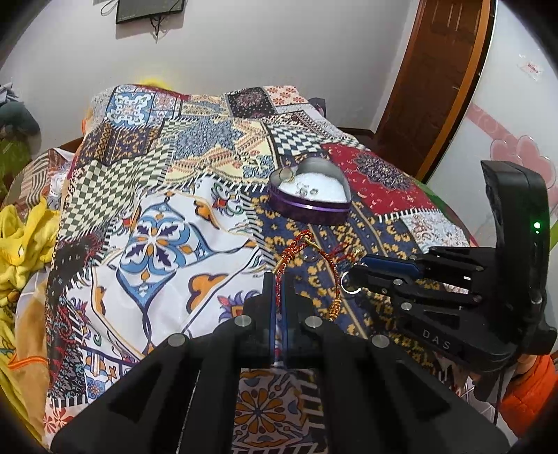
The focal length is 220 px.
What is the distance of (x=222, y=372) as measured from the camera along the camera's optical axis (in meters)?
0.051

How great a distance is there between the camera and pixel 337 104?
1635mm

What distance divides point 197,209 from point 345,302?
16.3 centimetres

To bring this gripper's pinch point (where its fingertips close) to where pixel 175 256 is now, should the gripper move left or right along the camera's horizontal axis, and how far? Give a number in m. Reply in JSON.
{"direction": "left", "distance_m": 0.084}

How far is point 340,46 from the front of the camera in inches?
46.26

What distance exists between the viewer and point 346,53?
1.243 metres

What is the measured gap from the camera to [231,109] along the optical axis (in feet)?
2.071

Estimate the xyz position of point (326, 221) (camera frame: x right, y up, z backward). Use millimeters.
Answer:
(53, 4, -237)

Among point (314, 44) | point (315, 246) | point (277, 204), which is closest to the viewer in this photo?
point (315, 246)

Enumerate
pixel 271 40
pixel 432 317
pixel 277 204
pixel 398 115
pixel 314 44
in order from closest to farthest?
pixel 432 317 → pixel 277 204 → pixel 271 40 → pixel 314 44 → pixel 398 115

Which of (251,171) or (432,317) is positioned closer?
(432,317)

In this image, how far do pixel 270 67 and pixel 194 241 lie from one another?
147.7cm

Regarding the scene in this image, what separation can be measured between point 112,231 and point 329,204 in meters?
0.251

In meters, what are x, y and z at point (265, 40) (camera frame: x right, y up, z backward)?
(-0.090, 1.190, -1.000)

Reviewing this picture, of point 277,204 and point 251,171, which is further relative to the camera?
point 251,171

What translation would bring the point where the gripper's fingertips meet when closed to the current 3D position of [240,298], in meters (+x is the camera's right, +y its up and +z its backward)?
(-0.026, -0.014, -0.006)

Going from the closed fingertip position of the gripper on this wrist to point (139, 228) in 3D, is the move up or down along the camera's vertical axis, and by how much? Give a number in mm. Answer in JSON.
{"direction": "up", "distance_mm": 32}

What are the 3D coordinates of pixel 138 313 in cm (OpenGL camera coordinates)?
(-9.3, -5.8, -11.0)

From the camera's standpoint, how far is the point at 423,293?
0.362 ft

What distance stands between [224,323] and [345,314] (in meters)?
0.122

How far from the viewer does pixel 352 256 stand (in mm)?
213

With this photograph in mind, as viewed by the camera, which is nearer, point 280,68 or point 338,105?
point 280,68

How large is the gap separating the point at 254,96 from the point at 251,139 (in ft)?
1.474

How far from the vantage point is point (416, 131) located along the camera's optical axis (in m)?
1.439

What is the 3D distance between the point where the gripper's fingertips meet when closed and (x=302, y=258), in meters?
0.081

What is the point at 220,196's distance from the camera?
0.774ft

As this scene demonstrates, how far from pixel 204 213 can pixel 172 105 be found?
45.9cm
